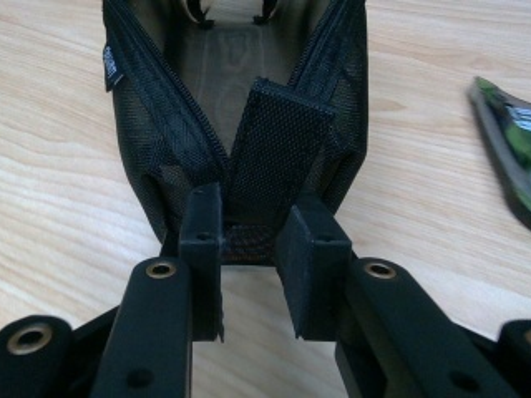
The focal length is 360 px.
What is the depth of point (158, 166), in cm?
9.2
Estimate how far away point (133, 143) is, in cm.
9.4
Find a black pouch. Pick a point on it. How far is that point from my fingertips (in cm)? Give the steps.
Where the fingertips would meet: pixel (242, 219), depth ≈ 11.2 cm
Black pouch: pixel (208, 133), depth ≈ 8.9 cm
Ahead = object depth - fingertip depth = 8.9 - 11.2 = -2.3 cm
Right of the fingertips ≈ -1.0 cm
Down from the fingertips ≈ -2.3 cm
Distance = √(ahead² + right² + down²) = √((-2.3)² + (-1.0)² + (-2.3)²) = 3.4 cm
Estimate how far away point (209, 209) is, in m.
0.083
